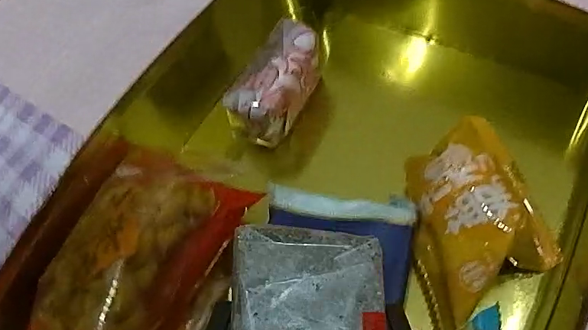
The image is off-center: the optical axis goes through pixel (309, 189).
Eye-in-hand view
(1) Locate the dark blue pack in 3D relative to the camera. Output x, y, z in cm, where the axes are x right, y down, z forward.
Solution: (1.2, 0.7, 16.9)
